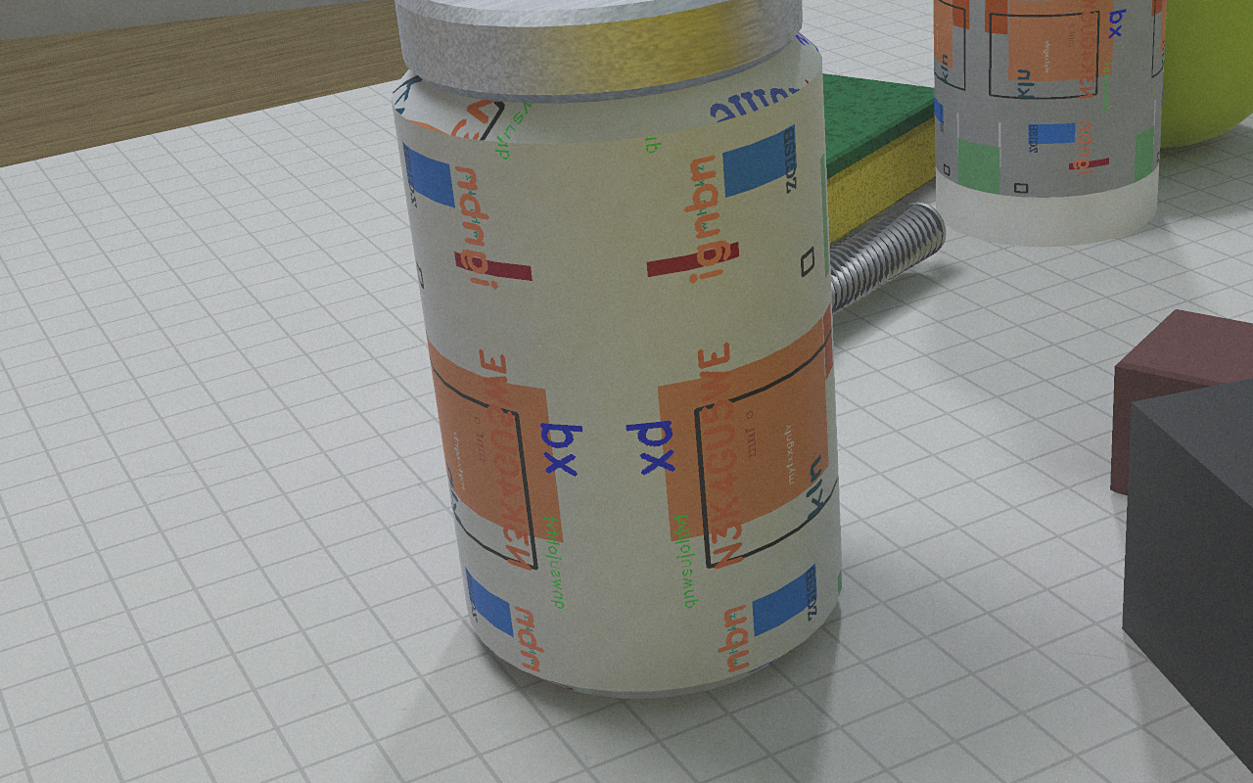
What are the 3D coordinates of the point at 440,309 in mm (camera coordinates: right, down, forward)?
(-32, -14, 318)

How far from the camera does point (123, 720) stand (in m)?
0.349

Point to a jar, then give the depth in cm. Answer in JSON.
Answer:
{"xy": [627, 329], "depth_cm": 30.0}

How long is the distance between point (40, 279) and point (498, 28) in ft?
1.062

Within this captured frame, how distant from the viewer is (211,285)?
0.547 m

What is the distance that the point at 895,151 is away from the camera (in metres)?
0.548

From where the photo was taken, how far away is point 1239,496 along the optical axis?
0.294 meters

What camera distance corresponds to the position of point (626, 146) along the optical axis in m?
0.286

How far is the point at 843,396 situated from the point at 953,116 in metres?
0.116

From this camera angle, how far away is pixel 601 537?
0.318m

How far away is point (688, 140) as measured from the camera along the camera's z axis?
288 millimetres

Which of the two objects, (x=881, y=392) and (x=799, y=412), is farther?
(x=881, y=392)

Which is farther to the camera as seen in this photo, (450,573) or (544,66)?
(450,573)

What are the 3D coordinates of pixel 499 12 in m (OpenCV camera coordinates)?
(-0.020, -0.060, 0.285)

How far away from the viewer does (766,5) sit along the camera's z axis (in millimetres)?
293

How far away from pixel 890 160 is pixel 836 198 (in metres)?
0.031

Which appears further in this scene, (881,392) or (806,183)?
(881,392)

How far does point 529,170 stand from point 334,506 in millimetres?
151
